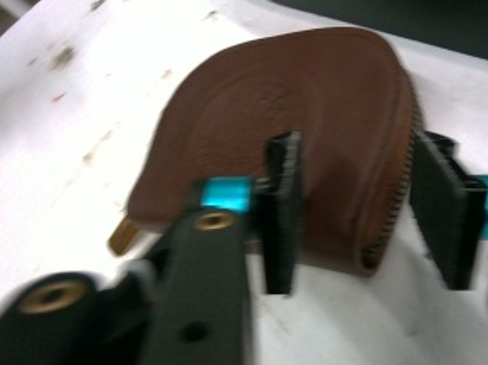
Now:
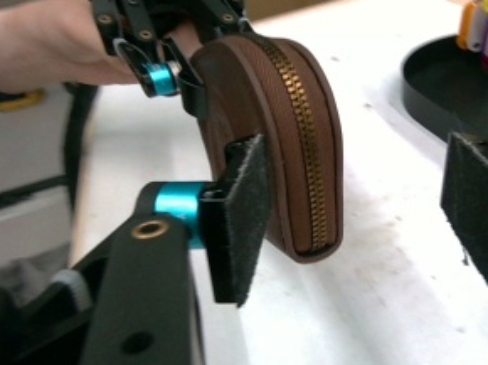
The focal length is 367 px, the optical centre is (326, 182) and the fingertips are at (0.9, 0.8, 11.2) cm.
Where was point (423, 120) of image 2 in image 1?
[289, 0]
